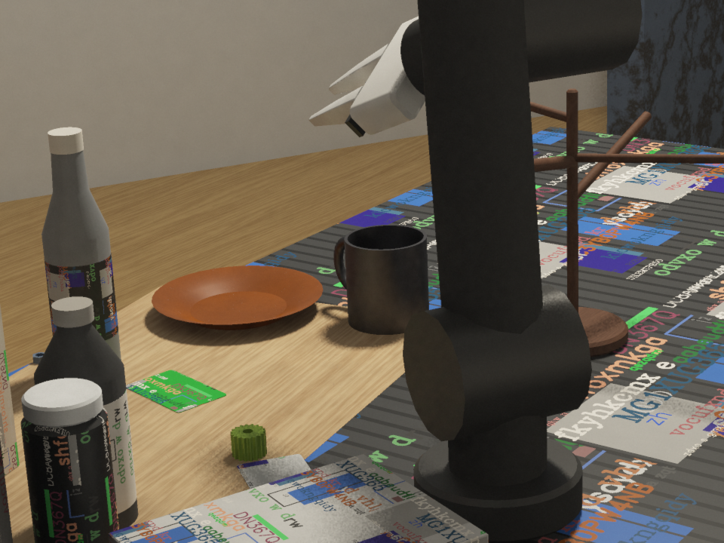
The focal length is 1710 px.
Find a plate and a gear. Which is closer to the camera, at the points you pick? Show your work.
Plate: at (237, 296), depth ≈ 175.4 cm
Gear: at (248, 443), depth ≈ 138.8 cm
Depths: 138.8 < 175.4
Closer to the camera: gear
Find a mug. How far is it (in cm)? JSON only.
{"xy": [383, 277], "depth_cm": 162.6}
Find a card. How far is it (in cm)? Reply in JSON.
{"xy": [175, 391], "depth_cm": 153.6}
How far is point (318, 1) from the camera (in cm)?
481.1
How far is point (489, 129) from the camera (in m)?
1.183
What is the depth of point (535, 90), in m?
5.186
